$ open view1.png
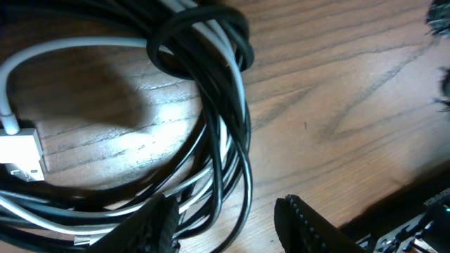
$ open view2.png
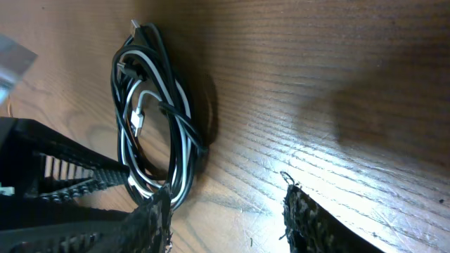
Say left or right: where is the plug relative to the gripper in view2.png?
left
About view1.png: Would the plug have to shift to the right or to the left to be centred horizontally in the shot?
right
